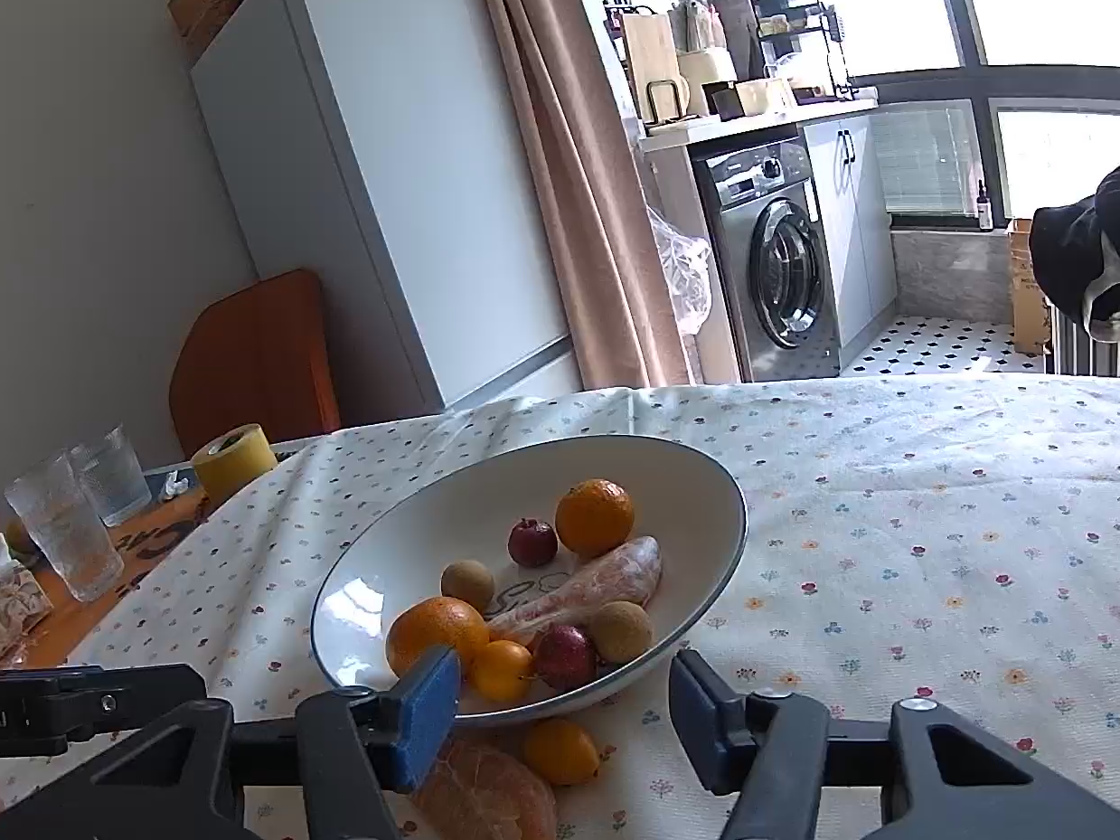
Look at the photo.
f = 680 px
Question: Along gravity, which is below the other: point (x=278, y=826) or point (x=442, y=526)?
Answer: point (x=278, y=826)

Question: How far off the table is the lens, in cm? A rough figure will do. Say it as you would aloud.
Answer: twenty centimetres

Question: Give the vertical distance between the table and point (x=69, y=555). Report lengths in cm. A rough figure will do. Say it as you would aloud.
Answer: four centimetres

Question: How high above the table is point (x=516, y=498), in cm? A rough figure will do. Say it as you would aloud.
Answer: two centimetres

